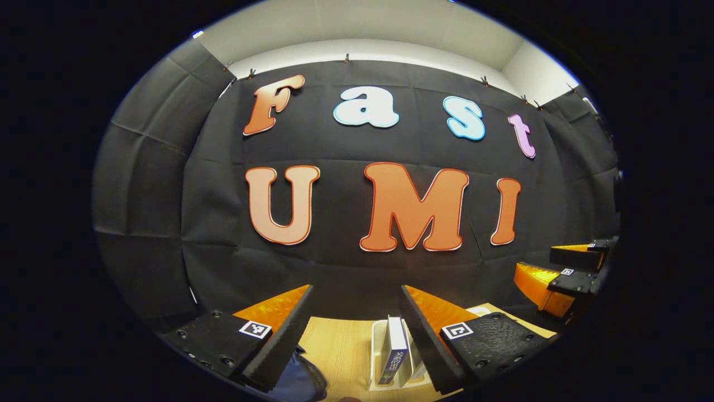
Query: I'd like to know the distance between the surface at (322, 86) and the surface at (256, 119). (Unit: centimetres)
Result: around 32.2 cm
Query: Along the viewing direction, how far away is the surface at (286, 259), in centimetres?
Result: around 59.1 cm
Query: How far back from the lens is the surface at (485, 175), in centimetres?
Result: around 53.6 cm
